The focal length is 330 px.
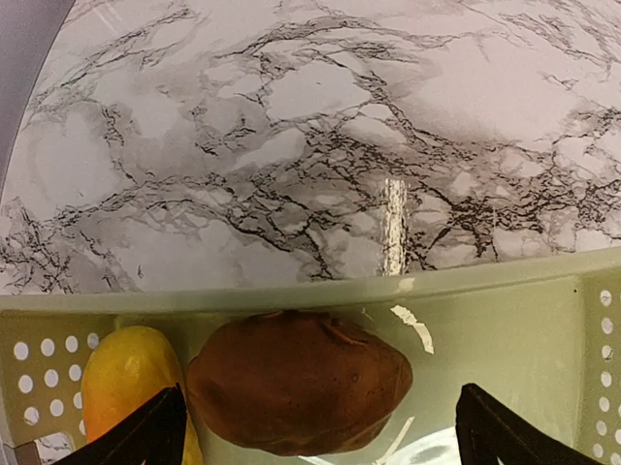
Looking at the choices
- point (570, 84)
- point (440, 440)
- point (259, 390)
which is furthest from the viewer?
point (570, 84)

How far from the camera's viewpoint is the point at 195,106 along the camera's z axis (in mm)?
180

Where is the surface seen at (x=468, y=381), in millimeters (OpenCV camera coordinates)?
(76, 71, 142)

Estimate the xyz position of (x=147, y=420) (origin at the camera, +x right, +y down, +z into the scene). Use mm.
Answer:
(-46, 49, 71)

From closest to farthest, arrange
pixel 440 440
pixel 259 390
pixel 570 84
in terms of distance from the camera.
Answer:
pixel 259 390 < pixel 440 440 < pixel 570 84

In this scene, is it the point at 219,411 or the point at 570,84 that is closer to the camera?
the point at 219,411

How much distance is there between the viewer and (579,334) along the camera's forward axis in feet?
0.455

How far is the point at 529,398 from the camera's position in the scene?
13.7cm

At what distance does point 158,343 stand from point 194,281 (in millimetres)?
46

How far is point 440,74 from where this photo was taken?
171 millimetres

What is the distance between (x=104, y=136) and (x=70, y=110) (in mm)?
56

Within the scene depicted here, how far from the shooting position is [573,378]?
136mm

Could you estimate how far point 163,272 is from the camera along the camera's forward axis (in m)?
0.166

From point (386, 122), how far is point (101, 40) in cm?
24.7

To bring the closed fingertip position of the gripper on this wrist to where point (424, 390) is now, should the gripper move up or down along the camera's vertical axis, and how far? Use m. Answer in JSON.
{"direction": "down", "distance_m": 0.021}

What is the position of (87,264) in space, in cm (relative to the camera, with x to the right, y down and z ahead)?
(-14.4, 1.6, 17.1)

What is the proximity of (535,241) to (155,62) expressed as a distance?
0.878 feet

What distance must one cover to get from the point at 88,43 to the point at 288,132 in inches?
8.60

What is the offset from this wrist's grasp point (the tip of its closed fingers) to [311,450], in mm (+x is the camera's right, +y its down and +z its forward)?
(-3, 23, 8)

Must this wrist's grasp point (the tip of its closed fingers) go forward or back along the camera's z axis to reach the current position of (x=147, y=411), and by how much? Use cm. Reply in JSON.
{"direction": "back", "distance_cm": 1.8}

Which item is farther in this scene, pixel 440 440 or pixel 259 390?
pixel 440 440

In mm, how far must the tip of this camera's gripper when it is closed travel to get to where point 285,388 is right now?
13

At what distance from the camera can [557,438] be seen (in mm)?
131

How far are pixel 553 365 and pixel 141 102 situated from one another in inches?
11.77

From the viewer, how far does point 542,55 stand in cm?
16.9

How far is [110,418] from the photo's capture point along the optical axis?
0.106 meters

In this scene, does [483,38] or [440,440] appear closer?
[440,440]
